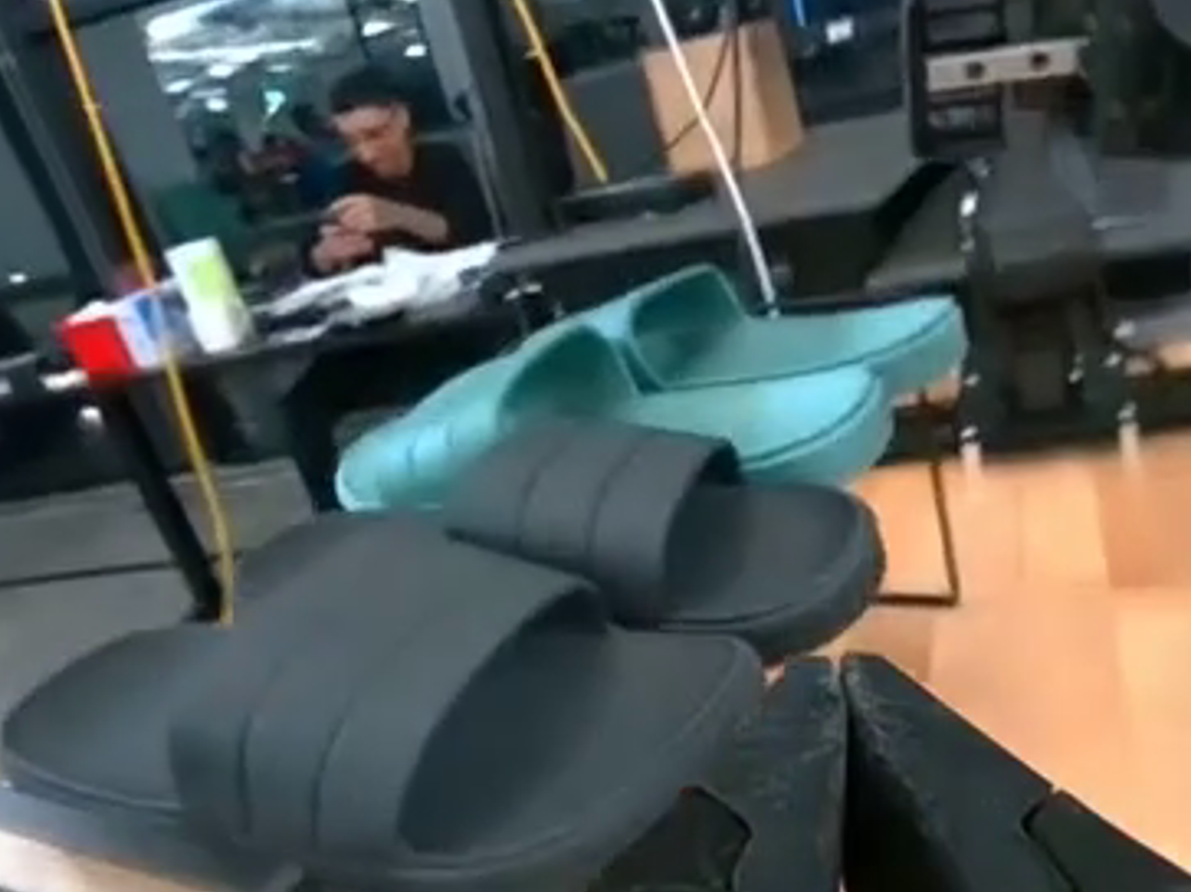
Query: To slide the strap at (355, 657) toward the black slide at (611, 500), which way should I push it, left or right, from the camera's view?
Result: right
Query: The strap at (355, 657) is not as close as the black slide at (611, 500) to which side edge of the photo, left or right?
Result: right
